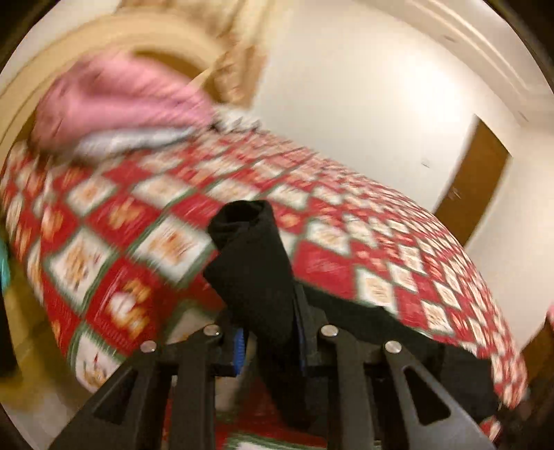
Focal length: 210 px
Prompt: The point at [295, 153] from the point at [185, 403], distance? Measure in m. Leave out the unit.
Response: 1.098

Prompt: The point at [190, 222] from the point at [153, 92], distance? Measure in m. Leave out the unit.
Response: 0.394

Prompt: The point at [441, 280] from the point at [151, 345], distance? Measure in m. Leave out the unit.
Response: 0.639

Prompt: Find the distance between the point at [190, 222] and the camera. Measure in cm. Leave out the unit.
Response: 28.1

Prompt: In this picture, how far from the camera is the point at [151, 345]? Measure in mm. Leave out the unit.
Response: 64

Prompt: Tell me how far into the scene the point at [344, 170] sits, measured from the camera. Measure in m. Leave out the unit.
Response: 1.190

